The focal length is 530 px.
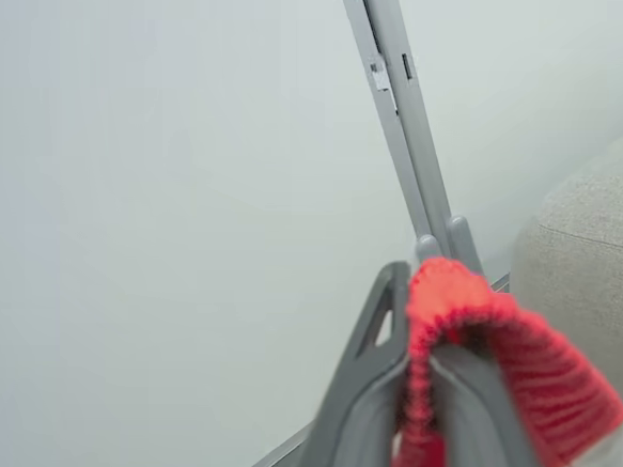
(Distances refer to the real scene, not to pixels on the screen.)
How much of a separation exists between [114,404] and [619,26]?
1.04 metres

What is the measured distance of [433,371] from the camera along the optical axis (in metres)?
0.07

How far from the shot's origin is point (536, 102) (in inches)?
33.76

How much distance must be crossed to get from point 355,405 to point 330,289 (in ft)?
2.20

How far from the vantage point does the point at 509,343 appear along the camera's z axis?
2.92 inches

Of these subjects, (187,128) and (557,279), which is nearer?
(557,279)

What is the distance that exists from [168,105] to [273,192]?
0.15 metres

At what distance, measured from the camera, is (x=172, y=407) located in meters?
0.66

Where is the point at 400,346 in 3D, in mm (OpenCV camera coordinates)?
(13, 16, 74)

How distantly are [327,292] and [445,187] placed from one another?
250mm

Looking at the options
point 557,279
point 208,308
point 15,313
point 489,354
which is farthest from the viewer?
point 208,308

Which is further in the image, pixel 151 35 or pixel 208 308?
pixel 208 308

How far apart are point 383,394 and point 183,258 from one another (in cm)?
58.8

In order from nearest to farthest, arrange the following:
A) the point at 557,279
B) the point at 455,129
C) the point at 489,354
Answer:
1. the point at 489,354
2. the point at 557,279
3. the point at 455,129

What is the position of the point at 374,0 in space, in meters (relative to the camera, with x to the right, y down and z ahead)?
(0.084, -0.307, 0.692)

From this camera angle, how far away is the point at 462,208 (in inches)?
32.36

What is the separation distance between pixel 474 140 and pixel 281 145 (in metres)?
0.33

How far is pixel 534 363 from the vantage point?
7.8cm

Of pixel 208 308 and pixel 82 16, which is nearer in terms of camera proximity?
pixel 82 16

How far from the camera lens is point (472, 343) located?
2.86 inches

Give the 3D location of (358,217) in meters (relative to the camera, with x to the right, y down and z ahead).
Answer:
(0.067, -0.022, 0.736)

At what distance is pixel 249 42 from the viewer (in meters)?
0.63

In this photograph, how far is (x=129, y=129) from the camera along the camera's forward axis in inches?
23.10
